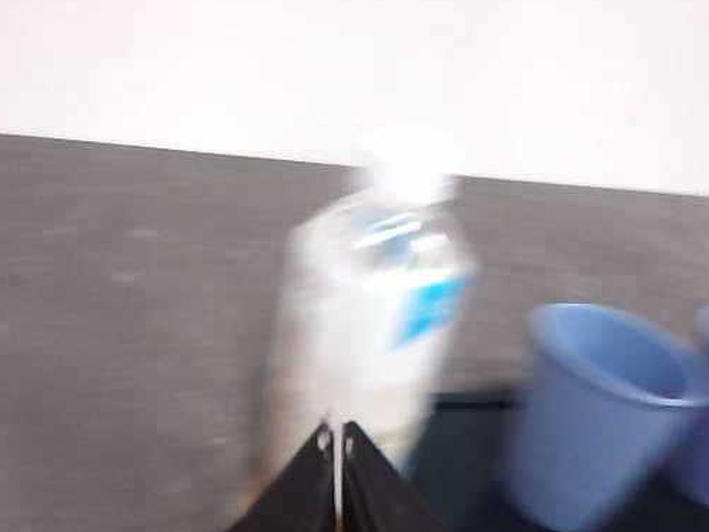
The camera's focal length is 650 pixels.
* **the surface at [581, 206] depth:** 34in
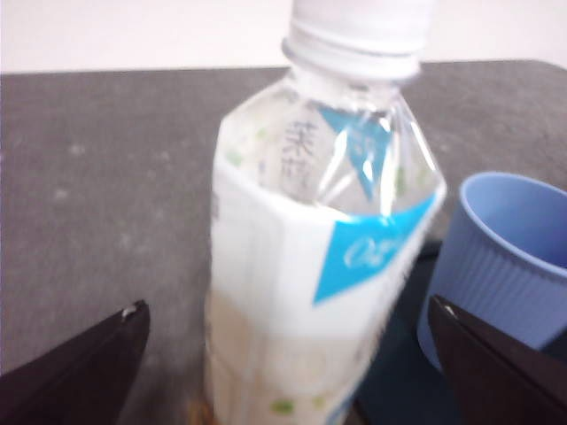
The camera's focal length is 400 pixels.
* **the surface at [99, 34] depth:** 21in
